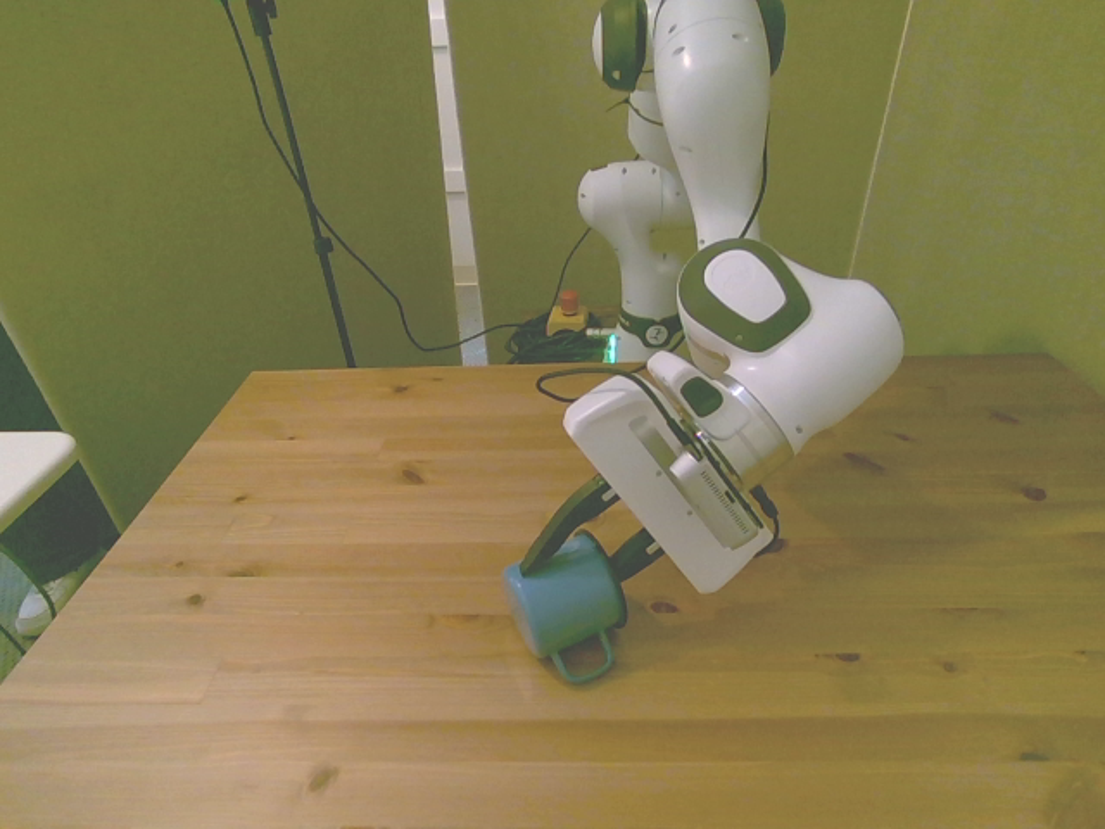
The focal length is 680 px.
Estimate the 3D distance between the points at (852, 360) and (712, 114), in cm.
27.0
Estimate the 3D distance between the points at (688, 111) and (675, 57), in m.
0.051
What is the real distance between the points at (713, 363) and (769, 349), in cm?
7.5
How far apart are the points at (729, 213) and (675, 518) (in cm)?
32.3
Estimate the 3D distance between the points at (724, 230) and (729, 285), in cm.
17.4
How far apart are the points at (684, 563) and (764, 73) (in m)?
0.434
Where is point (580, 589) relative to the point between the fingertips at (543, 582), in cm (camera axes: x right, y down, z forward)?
3.1, 0.4, -0.4
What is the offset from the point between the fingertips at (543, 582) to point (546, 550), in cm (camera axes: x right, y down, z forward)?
0.3, -3.1, -2.0
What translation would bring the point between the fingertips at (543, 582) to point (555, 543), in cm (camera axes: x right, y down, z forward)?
1.0, -3.6, -2.0
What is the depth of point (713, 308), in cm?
52.3
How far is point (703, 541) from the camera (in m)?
0.546
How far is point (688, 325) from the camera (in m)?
0.552
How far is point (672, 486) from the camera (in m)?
0.528
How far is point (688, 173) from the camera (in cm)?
67.2
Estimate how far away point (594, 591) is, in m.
0.550
